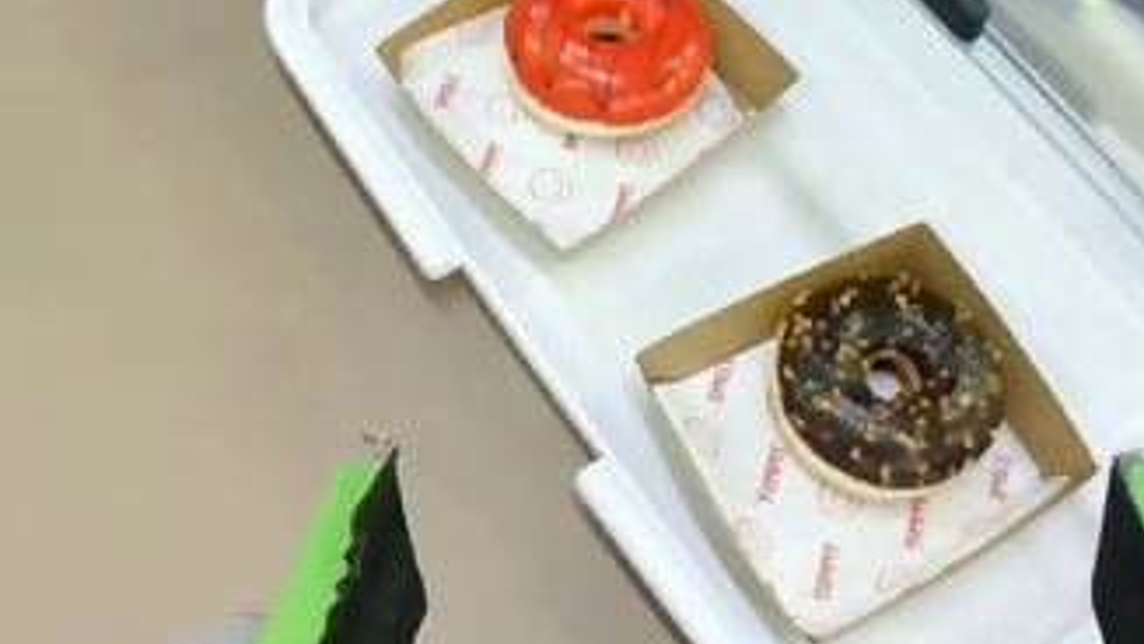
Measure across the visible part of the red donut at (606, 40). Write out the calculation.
True size ≈ 8.7 cm
Edge pixels: (514, 73), (702, 16)
Apparent size = sqrt((702 - 514)^2 + (73 - 16)^2) = 196 px
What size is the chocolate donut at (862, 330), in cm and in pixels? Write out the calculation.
True size ≈ 9.1 cm
Edge pixels: (774, 383), (998, 383)
Apparent size = 998 - 774 = 224 px
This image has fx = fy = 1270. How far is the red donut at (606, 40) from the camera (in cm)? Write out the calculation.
Distance = focal length * true size / apparent size = 1270 * 8.7 / 196 = 56.4 cm
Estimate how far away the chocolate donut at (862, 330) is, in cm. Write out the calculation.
Distance = focal length * true size / apparent size = 1270 * 9.1 / 224 = 51.6 cm
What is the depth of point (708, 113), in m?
0.568
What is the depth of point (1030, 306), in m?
0.548
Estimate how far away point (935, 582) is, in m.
0.462
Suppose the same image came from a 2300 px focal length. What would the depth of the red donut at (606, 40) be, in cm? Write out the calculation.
Distance = focal length * true size / apparent size = 2300 * 8.7 / 196 = 102.1 cm
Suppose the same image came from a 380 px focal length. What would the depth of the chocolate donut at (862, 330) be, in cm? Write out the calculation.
Distance = focal length * true size / apparent size = 380 * 9.1 / 224 = 15.4 cm
